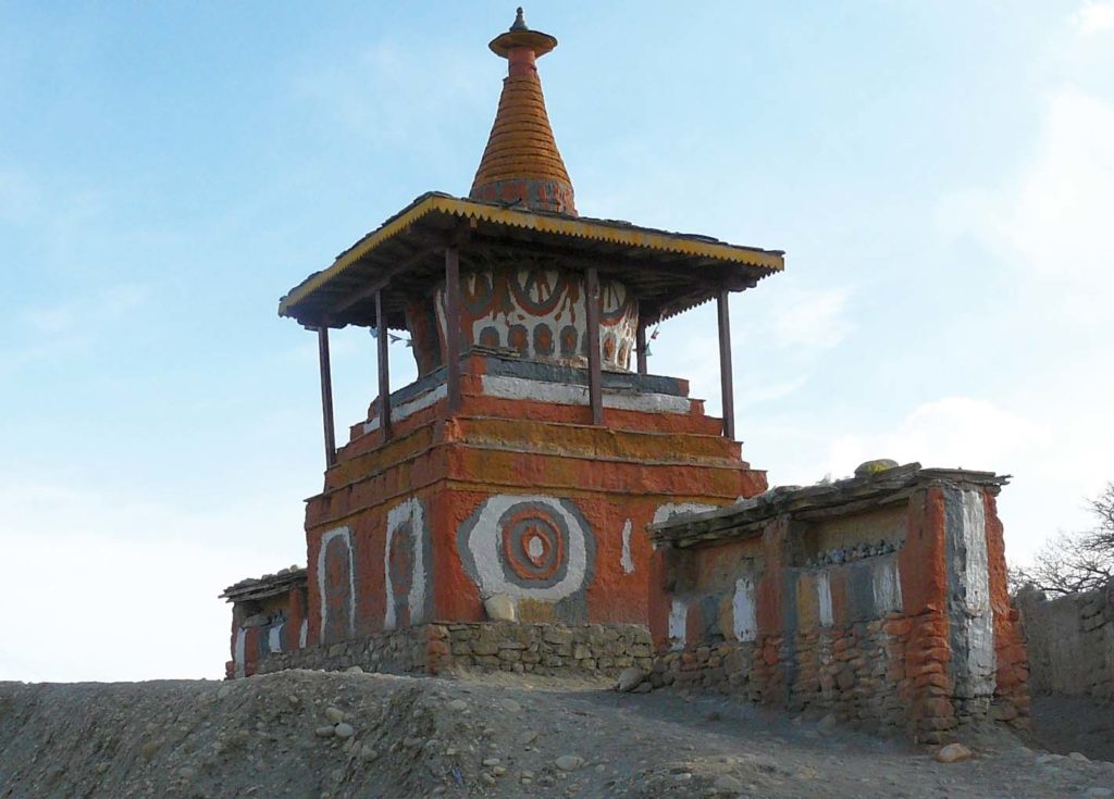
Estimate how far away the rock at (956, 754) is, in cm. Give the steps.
Endpoints: (936, 758), (971, 750)
Physical span ~ 30.0 cm
Apparent span = sqrt((971 - 936)**2 + (758 - 750)**2) = 36 px
Focal length ~ 1620 px
Distance from the camera = focal length * physical span / apparent span = 1620 * 30.0 / 36 = 1350.0 cm
